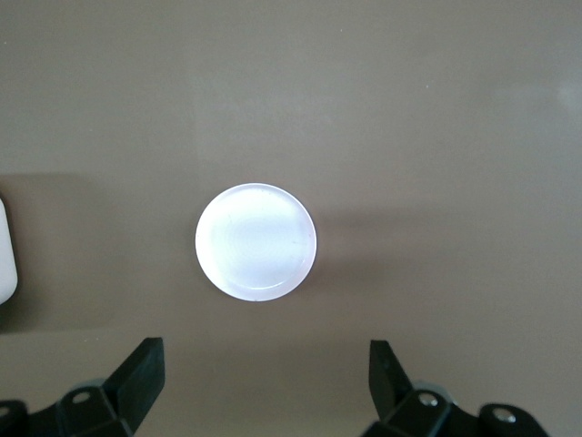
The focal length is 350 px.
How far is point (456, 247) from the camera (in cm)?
55.9
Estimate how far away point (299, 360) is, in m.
0.590
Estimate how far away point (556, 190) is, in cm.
54.4
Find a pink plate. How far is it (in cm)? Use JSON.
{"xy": [255, 240], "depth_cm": 55.3}
